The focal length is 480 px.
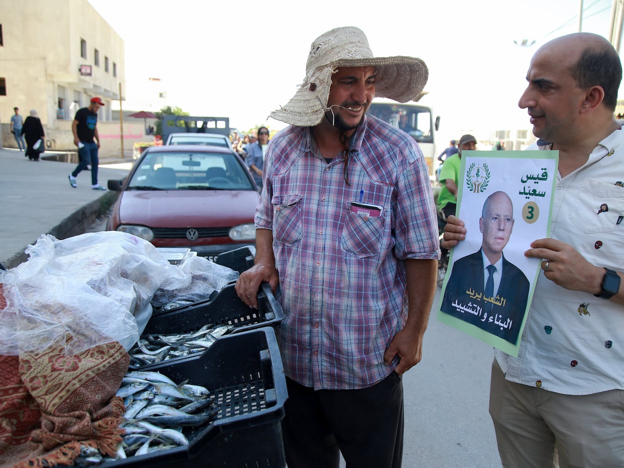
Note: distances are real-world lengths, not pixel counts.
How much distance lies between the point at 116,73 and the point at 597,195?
49713 mm

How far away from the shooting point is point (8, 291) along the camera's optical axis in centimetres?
167

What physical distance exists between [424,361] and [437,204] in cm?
269

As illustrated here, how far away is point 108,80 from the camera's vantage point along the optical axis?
4133 centimetres

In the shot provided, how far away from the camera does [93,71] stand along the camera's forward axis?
115 feet

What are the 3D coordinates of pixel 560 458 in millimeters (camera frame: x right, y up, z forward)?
(919, -828, 1771)

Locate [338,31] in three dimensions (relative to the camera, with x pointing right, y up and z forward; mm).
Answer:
(108, 836, 1973)

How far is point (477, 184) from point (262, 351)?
100 centimetres

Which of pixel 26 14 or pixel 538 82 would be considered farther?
pixel 26 14

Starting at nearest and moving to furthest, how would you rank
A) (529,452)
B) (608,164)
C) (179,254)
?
1. (608,164)
2. (529,452)
3. (179,254)

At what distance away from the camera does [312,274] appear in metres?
1.92

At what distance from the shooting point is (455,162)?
6023 millimetres

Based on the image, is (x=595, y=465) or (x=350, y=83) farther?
(x=350, y=83)

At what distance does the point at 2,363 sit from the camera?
54.6 inches

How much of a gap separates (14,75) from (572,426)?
114 ft

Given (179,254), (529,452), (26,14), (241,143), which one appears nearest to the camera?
(529,452)

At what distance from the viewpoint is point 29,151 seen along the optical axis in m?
17.8

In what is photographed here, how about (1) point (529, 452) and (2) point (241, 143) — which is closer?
(1) point (529, 452)

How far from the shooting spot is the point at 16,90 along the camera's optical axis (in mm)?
28956

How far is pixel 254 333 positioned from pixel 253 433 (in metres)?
0.45

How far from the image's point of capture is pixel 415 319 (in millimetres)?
1911

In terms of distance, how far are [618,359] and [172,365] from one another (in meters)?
1.51

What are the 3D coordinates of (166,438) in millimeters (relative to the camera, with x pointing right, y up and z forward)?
(-404, -566, 1324)
